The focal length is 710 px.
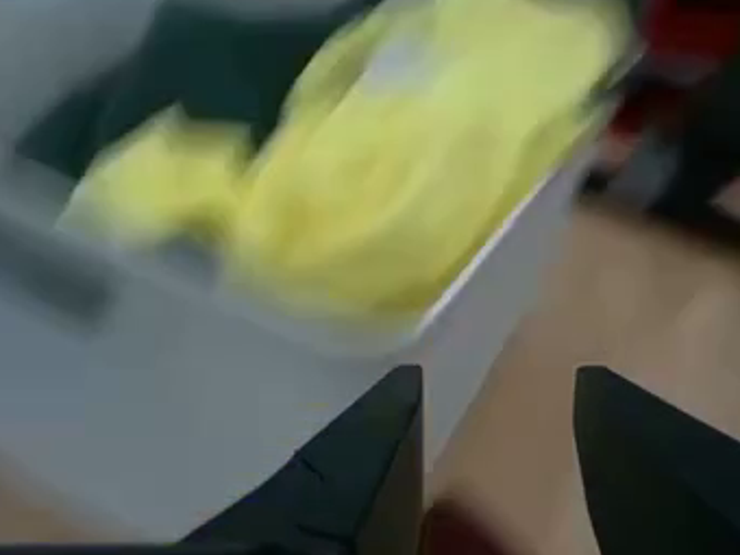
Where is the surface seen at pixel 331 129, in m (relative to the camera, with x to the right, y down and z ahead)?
(-0.017, -0.067, 0.323)

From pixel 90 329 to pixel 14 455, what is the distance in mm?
157

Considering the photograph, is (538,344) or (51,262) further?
(538,344)

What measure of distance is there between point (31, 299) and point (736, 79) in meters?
0.632

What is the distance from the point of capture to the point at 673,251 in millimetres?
744

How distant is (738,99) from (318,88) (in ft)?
1.565

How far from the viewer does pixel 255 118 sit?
0.385 meters

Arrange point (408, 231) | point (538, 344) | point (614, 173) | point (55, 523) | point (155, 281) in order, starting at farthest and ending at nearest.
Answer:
1. point (614, 173)
2. point (538, 344)
3. point (55, 523)
4. point (408, 231)
5. point (155, 281)

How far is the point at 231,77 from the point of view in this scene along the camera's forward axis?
15.71 inches

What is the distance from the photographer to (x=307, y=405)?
21.6cm

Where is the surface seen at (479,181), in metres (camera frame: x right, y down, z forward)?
(0.049, -0.042, 0.307)

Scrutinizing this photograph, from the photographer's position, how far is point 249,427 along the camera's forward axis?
0.780 ft

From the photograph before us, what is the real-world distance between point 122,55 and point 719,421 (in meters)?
0.508

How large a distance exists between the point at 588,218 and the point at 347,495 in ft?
2.485

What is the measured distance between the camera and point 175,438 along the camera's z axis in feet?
0.877

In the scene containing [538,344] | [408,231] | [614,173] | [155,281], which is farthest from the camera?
[614,173]

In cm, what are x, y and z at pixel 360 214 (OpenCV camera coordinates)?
(-0.4, -2.6, 29.6)

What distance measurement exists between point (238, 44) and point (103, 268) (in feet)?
0.731

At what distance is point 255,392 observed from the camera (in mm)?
225

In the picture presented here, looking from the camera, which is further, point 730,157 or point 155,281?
point 730,157

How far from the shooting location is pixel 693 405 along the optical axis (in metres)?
0.543

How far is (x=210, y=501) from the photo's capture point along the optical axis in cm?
28.3

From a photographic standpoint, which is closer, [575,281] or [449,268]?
[449,268]
